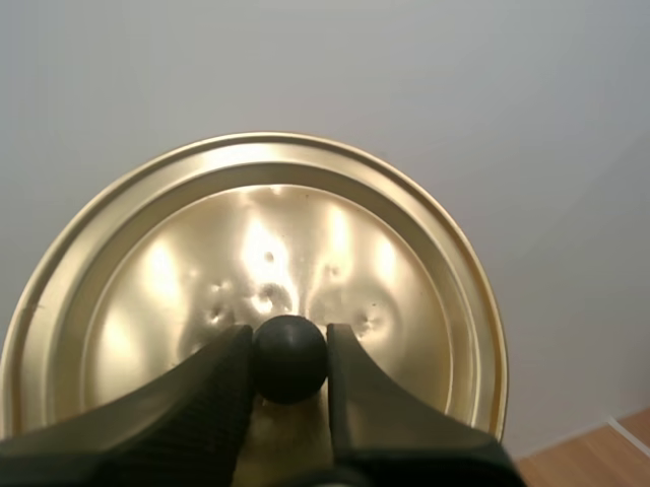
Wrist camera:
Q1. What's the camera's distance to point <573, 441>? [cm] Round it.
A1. About 55 cm

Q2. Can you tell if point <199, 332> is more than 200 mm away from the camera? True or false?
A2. False

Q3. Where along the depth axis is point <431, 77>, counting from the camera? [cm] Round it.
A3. About 32 cm

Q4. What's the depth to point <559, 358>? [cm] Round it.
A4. About 49 cm

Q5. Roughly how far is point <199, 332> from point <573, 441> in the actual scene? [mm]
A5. About 615 mm

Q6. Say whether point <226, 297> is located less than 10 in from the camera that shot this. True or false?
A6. True

